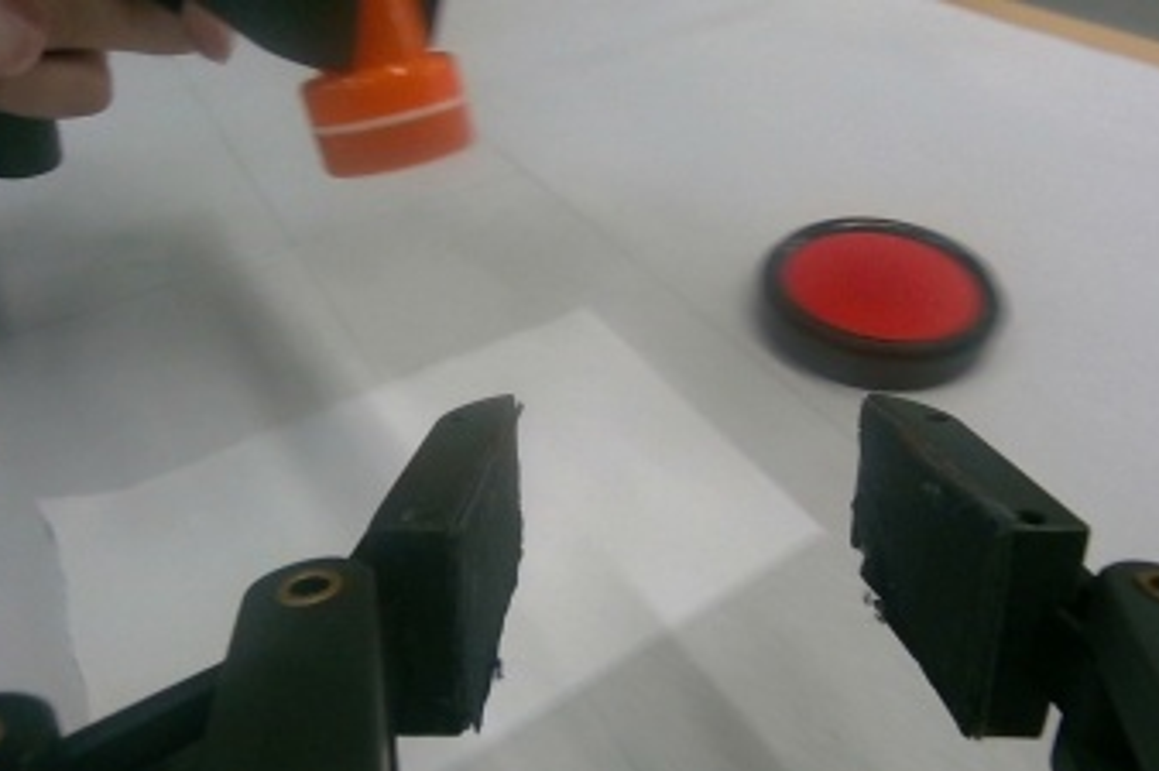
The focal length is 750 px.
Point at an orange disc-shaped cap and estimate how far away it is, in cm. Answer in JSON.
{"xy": [389, 111], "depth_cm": 11.5}
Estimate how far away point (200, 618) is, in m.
0.156
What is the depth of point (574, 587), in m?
0.160
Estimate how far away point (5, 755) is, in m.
0.052
